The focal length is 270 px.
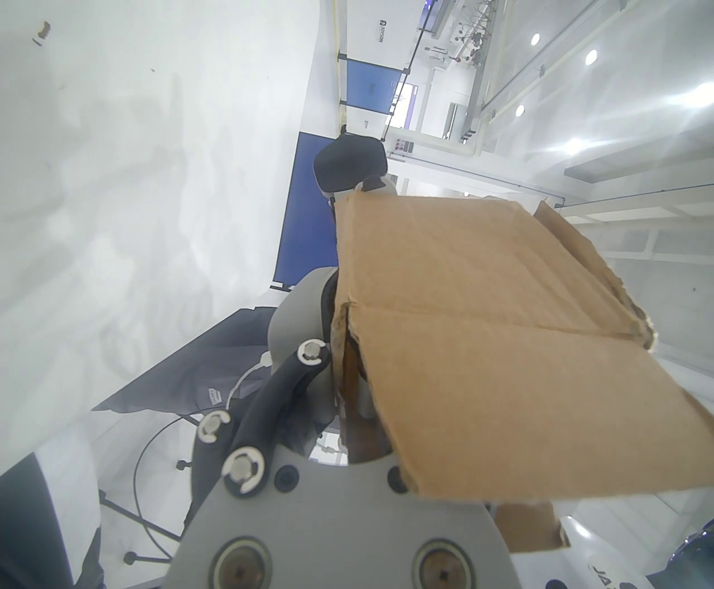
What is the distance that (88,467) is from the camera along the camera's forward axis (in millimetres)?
533

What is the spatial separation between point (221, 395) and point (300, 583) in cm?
86.8

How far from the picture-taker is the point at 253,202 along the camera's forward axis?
15.95 inches

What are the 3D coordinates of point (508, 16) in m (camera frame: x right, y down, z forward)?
(2.945, -5.062, 4.371)

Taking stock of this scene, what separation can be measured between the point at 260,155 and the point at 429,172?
5806 mm

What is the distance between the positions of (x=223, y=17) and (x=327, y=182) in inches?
7.28

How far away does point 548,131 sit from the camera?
4.64 meters

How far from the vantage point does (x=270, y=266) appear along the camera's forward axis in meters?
0.59

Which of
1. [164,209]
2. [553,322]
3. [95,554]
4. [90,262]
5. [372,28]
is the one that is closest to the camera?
[553,322]

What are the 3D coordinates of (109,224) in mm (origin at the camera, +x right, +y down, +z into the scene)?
(-152, -45, 163)

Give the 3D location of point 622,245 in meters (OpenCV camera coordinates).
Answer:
(4.619, -0.821, 4.174)

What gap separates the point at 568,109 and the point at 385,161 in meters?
6.25

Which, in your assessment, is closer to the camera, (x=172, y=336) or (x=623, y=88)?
(x=172, y=336)

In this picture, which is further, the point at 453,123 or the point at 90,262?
the point at 453,123

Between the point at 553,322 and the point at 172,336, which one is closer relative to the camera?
the point at 553,322

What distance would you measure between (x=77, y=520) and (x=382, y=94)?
18.129 ft

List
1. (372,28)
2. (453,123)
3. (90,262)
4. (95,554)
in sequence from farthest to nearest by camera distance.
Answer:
(453,123) > (372,28) > (95,554) > (90,262)

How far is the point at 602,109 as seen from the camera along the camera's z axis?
3707mm

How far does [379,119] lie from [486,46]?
2.71 meters

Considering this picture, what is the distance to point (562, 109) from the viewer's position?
4307mm

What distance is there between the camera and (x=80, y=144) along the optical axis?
0.13m

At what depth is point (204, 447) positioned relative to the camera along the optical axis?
0.227 ft

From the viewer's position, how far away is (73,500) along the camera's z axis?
0.48m
